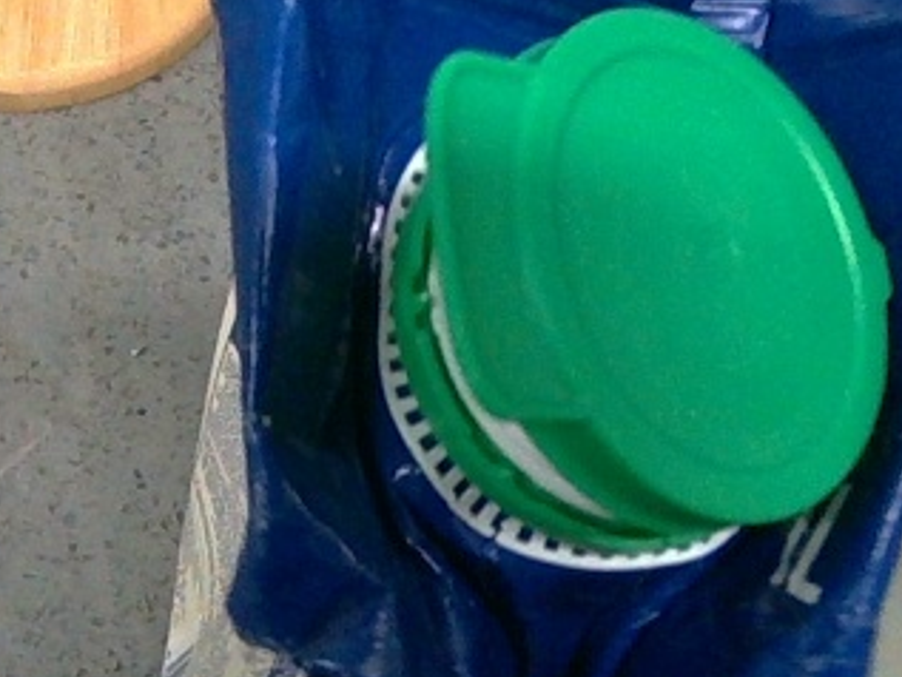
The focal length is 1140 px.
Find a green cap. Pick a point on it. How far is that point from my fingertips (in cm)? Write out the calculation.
Where the fingertips would meet: at (524, 534), depth ≈ 10.2 cm
Green cap: at (641, 283), depth ≈ 5.8 cm
Forward = object depth - fingertip depth = 5.8 - 10.2 = -4.4 cm
Right of the fingertips ≈ 0.1 cm
Down from the fingertips ≈ -2.1 cm
Distance = √(forward² + right² + down²) = √((-4.4)² + 0.1² + (-2.1)²) = 4.9 cm
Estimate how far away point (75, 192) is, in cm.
28.8
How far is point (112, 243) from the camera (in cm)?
28.2
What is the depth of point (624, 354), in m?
0.056
